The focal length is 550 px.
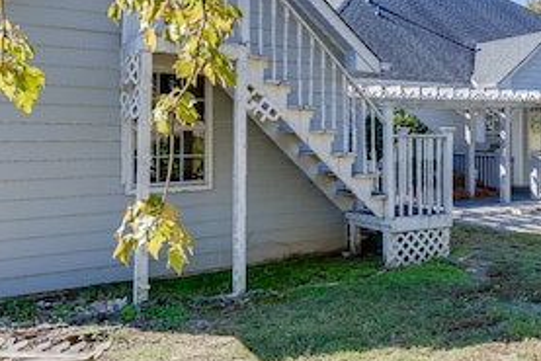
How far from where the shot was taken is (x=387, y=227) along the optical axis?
7186mm

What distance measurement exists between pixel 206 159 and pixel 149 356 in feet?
9.99

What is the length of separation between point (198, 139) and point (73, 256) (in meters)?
1.99

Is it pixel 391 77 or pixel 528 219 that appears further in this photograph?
pixel 391 77

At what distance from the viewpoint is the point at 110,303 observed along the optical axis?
6347mm

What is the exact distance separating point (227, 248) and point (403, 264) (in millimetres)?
2382

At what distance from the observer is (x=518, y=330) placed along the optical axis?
4.89 metres

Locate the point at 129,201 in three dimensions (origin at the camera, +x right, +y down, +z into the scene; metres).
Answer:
(-1.63, 0.22, 7.04)

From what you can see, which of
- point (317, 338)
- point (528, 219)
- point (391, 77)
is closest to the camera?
point (317, 338)

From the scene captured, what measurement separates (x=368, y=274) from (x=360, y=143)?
1.68 metres

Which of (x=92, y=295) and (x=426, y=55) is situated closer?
(x=92, y=295)

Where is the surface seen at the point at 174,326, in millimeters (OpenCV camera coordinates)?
(-849, 1360, 5582)

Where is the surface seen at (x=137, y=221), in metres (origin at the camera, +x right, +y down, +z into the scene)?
(-0.51, 0.15, 2.32)

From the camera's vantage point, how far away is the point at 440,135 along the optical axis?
731cm

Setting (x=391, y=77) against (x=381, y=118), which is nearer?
(x=381, y=118)

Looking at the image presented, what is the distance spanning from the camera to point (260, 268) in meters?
7.68

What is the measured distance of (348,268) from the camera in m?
7.45

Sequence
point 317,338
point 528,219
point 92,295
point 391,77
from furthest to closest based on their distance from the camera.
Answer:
point 391,77 > point 528,219 > point 92,295 > point 317,338

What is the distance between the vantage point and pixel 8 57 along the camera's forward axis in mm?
2507

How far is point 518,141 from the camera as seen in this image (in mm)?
15470

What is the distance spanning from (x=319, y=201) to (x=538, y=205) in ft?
24.6

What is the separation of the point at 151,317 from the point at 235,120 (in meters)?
2.22

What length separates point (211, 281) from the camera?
23.5ft
